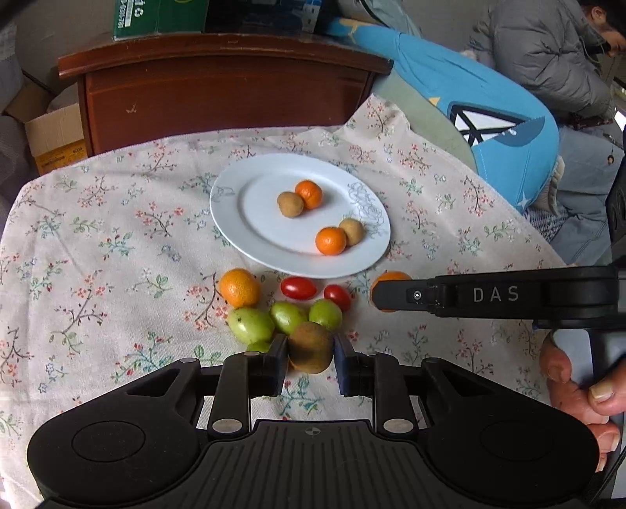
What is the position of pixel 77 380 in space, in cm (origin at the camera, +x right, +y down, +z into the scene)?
(-17.6, 8.2, 15.2)

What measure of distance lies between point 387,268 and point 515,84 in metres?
0.300

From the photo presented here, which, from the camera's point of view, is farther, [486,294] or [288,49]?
[288,49]

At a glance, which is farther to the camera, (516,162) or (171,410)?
(516,162)

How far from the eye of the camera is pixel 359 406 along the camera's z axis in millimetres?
201

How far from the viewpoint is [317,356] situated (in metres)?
0.140

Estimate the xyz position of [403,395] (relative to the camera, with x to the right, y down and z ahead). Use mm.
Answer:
(25, 35, 75)

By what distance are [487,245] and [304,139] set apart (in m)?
0.321

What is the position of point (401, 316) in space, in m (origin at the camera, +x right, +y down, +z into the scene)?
(0.083, 0.044, 0.267)

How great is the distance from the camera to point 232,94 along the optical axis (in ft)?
1.120

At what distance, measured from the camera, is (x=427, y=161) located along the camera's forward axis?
1.263 feet

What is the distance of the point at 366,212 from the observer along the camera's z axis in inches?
13.45

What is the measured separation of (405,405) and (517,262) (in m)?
0.359

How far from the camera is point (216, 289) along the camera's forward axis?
238mm

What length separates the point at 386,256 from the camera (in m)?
0.312

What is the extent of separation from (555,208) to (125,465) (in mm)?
585

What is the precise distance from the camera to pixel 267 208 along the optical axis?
0.310 meters

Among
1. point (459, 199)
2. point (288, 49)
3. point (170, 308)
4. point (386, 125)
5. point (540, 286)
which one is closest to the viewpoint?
point (540, 286)

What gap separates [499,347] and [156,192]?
418 mm

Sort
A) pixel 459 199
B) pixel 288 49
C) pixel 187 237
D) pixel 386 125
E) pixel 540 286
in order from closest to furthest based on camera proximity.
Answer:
pixel 540 286
pixel 187 237
pixel 288 49
pixel 459 199
pixel 386 125

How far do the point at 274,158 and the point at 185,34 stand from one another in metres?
0.206

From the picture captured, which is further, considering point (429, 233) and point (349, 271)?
point (429, 233)

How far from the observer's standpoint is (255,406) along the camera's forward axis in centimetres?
18.5
